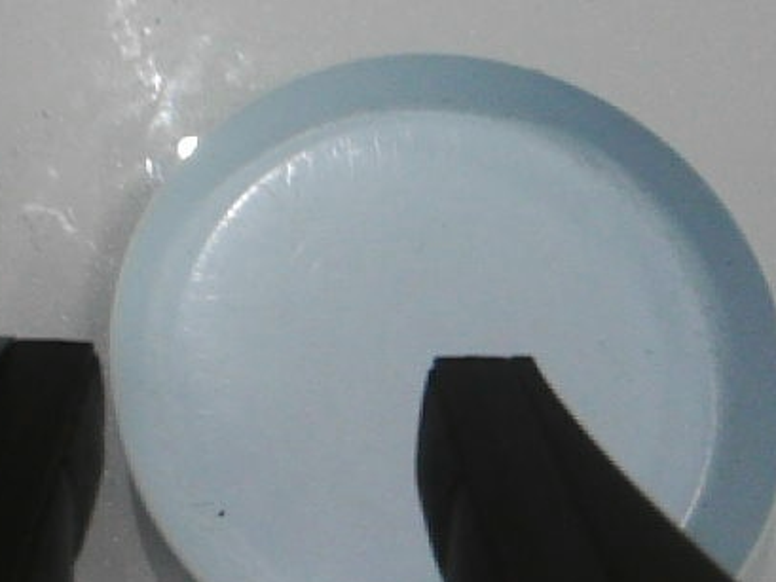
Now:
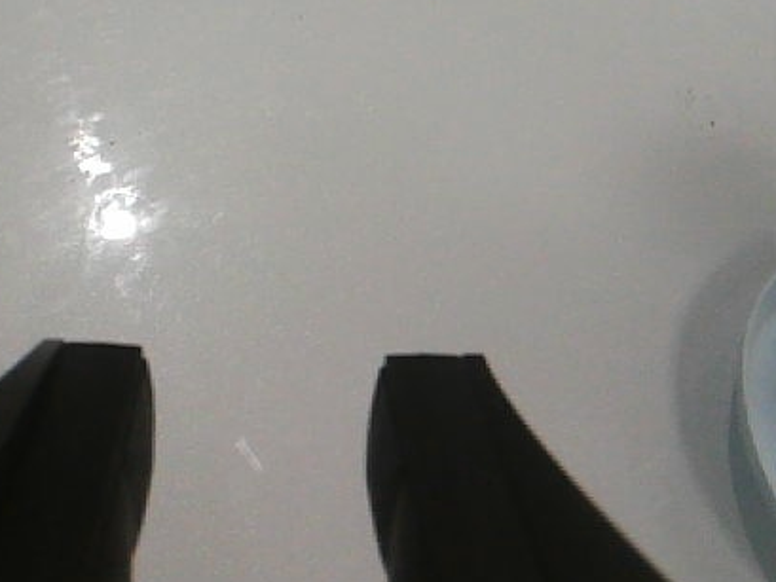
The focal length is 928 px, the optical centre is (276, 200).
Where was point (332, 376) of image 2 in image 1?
[458, 240]
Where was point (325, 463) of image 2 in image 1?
[457, 338]
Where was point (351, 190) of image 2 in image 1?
[464, 30]
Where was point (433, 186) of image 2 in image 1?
[562, 19]
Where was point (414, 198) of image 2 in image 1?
[540, 33]
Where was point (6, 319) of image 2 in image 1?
[74, 196]
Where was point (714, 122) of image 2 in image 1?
out of view
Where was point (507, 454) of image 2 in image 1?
on the gripper
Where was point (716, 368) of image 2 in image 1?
out of view
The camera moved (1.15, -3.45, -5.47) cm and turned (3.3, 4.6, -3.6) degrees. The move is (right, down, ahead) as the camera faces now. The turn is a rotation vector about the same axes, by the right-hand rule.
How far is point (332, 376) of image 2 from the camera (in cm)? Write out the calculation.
In image 1: (458, 240)
Lens distortion: small
Corrected for the turn = (458, 240) rotated by (-3.3, -4.6, 3.6) degrees = (378, 302)
Shift in y = 302 − 376 = -74 px
Pixels from centre = 302 − 200 = 102 px
Depth = (focal length × move down − pixels from centre × move ahead) / shift = (928 × (-3.45) − 102 × (-5.47)) / (-74) = (-3201.6 − (-557.94)) / (-74) = -2643.66 / (-74) = 35.7 cm
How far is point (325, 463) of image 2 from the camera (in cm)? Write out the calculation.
In image 1: (457, 338)
Lens distortion: small
Corrected for the turn = (457, 338) rotated by (-3.3, -4.6, 3.6) degrees = (372, 400)
Shift in y = 400 − 463 = -63 px
Pixels from centre = 400 − 200 = 200 px
Depth = (focal length × move down − pixels from centre × move ahead) / shift = (928 × (-3.45) − 200 × (-5.47)) / (-63) = (-3201.6 − (-1094)) / (-63) = -2107.6 / (-63) = 33.5 cm
